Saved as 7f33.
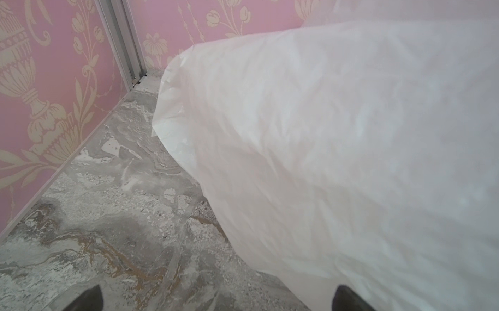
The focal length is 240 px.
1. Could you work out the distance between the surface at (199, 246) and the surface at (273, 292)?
About 6.2 centimeters
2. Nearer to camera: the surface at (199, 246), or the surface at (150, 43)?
The surface at (199, 246)
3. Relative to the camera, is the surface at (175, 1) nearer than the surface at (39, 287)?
No
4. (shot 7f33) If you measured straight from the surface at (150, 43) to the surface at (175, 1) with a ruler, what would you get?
About 9.1 centimeters
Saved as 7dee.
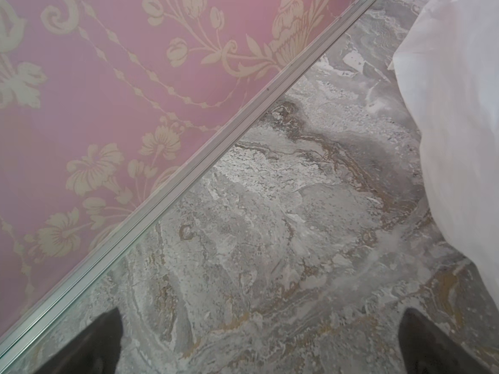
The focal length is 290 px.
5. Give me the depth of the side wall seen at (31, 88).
About 20.0 centimeters
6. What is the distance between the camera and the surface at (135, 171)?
About 29.4 centimeters
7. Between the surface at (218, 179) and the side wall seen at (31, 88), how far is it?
About 14.8 centimeters
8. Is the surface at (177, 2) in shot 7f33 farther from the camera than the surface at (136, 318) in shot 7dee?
Yes
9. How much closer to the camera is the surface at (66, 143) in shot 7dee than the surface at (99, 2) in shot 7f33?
13.0 centimeters
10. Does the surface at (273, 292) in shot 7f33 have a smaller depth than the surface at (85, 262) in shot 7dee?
Yes
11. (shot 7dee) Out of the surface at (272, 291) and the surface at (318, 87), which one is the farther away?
The surface at (318, 87)
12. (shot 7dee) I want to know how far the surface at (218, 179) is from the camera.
About 25.4 centimeters
